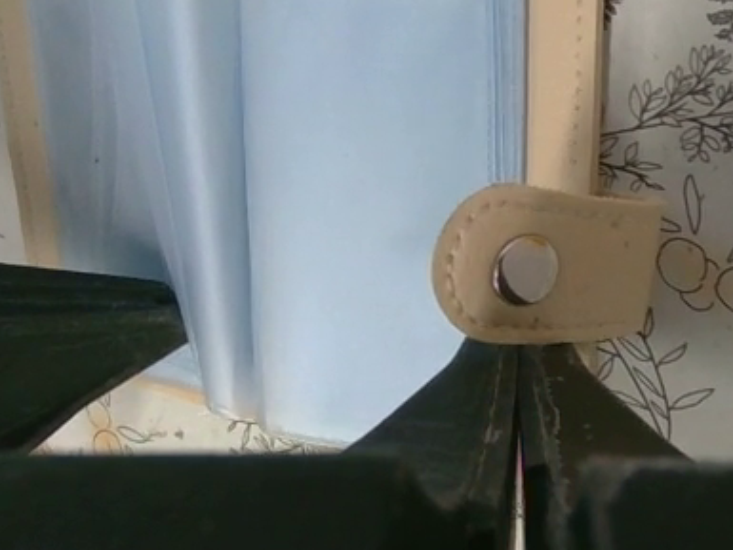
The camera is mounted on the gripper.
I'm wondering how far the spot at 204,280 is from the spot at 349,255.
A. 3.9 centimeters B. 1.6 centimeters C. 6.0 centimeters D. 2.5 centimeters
A
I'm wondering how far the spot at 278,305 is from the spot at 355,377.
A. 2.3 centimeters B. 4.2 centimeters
A
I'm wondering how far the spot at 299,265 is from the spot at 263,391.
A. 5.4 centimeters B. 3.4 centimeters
B
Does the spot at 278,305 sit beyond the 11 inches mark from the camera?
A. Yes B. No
B
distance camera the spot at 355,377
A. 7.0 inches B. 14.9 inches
A
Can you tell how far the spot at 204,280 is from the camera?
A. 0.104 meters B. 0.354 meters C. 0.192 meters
C
